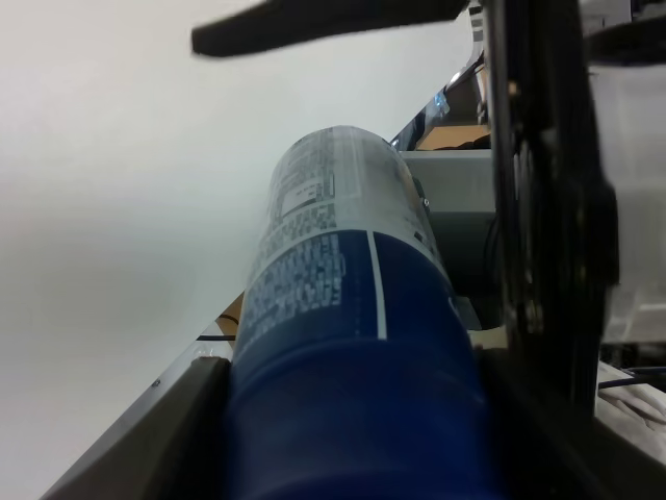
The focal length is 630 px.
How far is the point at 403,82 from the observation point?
2.060 feet

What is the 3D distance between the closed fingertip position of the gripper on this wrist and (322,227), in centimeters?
3.3

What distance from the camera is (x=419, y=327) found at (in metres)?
0.09

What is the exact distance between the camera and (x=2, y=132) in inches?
12.69

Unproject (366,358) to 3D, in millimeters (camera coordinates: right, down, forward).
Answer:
(4, 14, 84)

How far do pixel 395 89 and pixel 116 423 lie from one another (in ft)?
1.30

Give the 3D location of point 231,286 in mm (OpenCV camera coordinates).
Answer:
(-76, 26, 461)

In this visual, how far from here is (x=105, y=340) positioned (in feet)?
1.25

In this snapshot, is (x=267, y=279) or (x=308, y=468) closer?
(x=308, y=468)

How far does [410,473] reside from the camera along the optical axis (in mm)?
73

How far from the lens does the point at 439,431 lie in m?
0.08

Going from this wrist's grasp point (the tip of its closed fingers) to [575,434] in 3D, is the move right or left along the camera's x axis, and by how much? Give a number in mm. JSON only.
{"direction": "right", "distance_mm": 28}

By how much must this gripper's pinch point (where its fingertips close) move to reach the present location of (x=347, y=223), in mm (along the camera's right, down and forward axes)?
(-2, -33, 4)

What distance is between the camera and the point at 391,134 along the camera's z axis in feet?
2.03

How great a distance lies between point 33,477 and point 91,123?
199 millimetres

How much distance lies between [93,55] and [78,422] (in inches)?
8.24

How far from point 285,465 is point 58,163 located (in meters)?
0.32

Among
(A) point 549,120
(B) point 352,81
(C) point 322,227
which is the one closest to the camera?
(A) point 549,120

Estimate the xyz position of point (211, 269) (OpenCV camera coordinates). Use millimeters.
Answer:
(-87, 13, 444)

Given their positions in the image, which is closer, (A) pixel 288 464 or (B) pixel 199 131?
(A) pixel 288 464

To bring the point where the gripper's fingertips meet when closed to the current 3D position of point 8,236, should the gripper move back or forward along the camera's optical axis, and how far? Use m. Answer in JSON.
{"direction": "forward", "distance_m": 0.209}

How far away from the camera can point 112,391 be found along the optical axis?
0.39 meters

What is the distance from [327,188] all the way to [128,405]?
30.6cm

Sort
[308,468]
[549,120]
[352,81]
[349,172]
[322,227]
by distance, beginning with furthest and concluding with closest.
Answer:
[352,81]
[349,172]
[322,227]
[549,120]
[308,468]

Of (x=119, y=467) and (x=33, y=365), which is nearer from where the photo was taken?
(x=119, y=467)

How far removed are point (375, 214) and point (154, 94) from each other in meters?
0.30

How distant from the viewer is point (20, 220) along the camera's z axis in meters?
0.33
